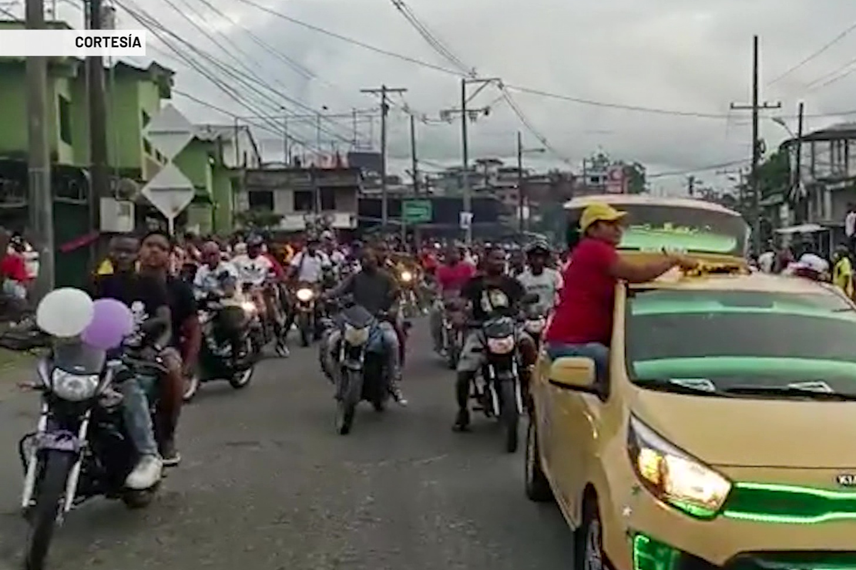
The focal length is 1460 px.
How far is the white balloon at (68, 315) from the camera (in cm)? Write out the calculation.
Edges: (35, 312), (94, 312)
Actual size ~ 29.9 cm
Apparent size = 94 - 35 = 59 px
Depth = focal length * actual size / apparent size = 1460 * 29.9 / 59 = 739.9 cm
